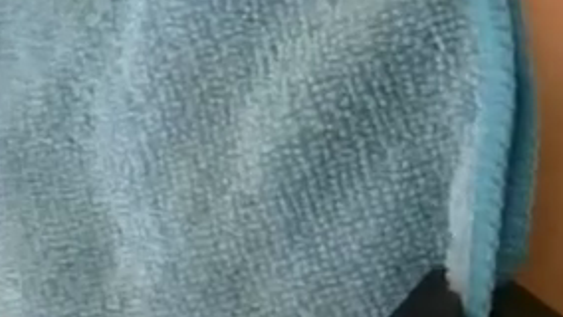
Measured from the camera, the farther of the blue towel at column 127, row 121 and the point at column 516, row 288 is the blue towel at column 127, row 121.
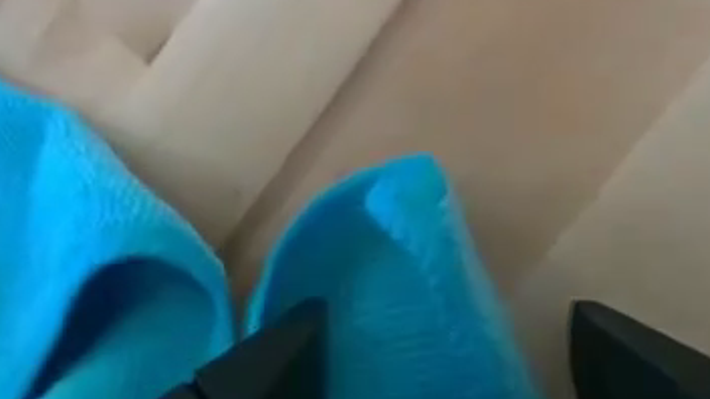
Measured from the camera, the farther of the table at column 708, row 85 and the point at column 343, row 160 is the point at column 343, row 160.
